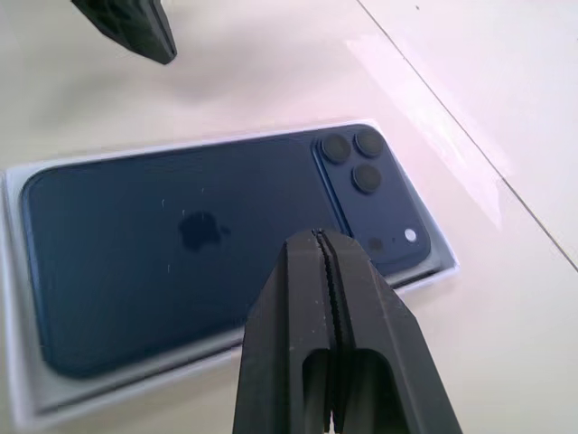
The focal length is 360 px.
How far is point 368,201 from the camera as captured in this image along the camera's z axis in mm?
173

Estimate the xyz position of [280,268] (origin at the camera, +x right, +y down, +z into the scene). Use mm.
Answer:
(-1, 11, 73)

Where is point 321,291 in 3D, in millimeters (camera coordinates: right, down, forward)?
(7, 14, 66)

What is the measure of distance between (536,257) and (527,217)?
0.031m

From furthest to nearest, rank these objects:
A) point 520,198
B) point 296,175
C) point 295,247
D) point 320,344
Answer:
point 520,198 → point 296,175 → point 295,247 → point 320,344

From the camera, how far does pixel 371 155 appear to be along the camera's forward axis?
18.3 centimetres

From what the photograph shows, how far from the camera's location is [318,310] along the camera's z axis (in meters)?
0.062

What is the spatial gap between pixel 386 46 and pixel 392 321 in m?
0.293

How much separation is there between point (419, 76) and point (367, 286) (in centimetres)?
27.2

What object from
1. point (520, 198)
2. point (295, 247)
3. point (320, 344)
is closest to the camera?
point (320, 344)

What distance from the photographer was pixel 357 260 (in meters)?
0.075

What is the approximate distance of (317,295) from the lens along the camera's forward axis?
0.065 meters

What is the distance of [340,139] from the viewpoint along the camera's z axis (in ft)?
0.598

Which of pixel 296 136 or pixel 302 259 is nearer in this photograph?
pixel 302 259

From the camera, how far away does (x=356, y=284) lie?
6.8 centimetres

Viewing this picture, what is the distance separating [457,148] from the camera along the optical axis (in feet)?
0.828

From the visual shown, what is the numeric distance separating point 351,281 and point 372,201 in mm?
111

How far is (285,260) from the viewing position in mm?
74

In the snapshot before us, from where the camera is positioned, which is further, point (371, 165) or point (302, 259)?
point (371, 165)

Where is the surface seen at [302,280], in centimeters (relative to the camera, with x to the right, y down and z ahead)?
(0.4, 1.2, 6.8)

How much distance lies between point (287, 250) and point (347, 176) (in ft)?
0.349

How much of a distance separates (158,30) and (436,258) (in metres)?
0.180

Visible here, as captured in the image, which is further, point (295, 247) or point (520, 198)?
point (520, 198)
